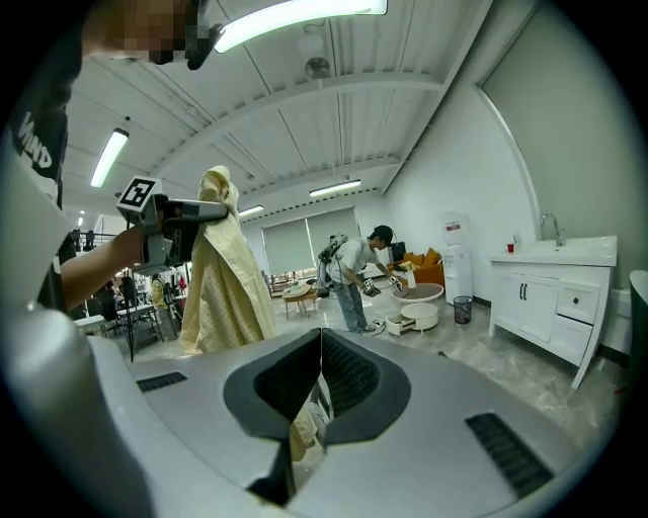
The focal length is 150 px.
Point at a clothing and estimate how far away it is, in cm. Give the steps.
Position in the image: (354, 254)
Edge pixels: (330, 276), (369, 247)
Apparent span = sqrt((369 - 330)^2 + (276 - 247)^2) = 49 px
Physical span: about 51.6 cm
Depth = focal length * physical span / apparent span = 150 * 51.6 / 49 = 158.0 cm
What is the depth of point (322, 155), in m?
2.525
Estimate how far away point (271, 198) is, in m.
3.797
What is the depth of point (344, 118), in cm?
171.6
